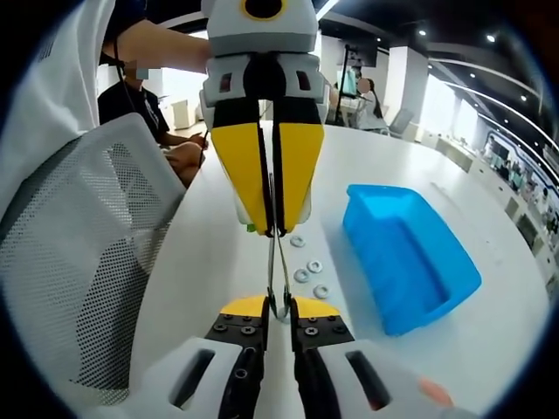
Does the point at (304,319) lie beyond 39 mm of the camera?
Answer:
Yes
Find the distance between the blue container located at (407,254) and the camera. Measure in millimeters. Reply in plain English.
Answer:
The depth is 189 mm.
please estimate depth for the point at (369,201)
Measure in millimeters. Reply in plain English.
Answer:
212 mm or so.
Find the distance between the point at (307,173) and the camera. Measure in millimeters. Reply in plain English.
Answer:
71 mm.
For my depth test, please say which of the point at (289,78) and the point at (353,158) is the farther object. Reply in plain English.
Answer:
The farther one is the point at (353,158).
camera to the point at (366,113) distance pls
Measure in millimeters. Reply in plain English.
Answer:
Estimated at 1782 mm.
